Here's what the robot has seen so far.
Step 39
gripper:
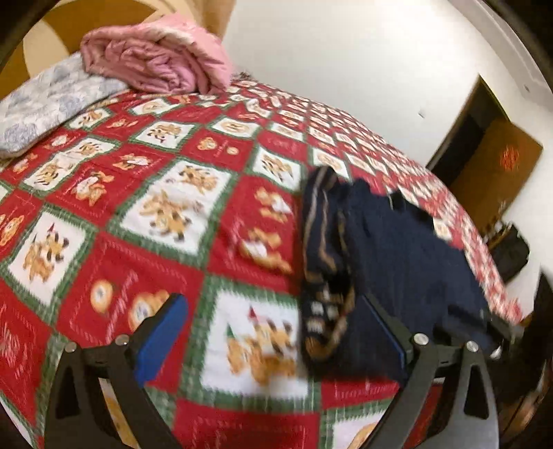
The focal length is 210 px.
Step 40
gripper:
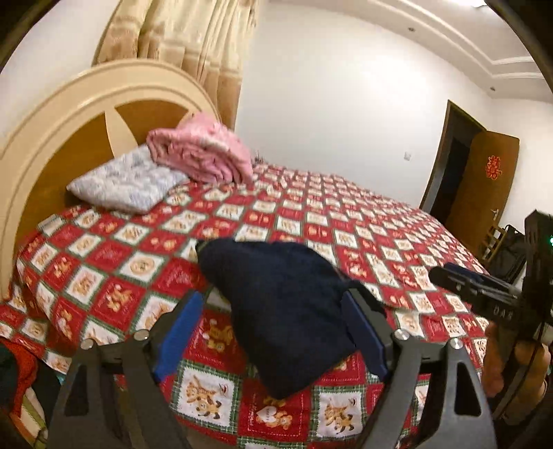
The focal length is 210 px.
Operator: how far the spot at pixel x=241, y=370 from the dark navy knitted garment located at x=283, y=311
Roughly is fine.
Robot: The distance is about 11 cm.
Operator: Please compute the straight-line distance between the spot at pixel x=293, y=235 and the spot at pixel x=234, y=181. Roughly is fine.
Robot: Roughly 45 cm in a straight line.
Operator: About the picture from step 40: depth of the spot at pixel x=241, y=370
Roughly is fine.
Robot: Approximately 25 cm.
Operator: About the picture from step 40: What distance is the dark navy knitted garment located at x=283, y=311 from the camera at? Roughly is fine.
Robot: Estimated at 27 cm.
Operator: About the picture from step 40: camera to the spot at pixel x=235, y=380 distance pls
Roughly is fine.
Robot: Estimated at 24 cm.
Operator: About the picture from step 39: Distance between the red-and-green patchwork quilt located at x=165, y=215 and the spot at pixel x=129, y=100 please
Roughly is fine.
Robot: That's roughly 38 cm.
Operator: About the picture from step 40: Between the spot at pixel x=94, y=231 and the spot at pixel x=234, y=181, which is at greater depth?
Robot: the spot at pixel x=234, y=181
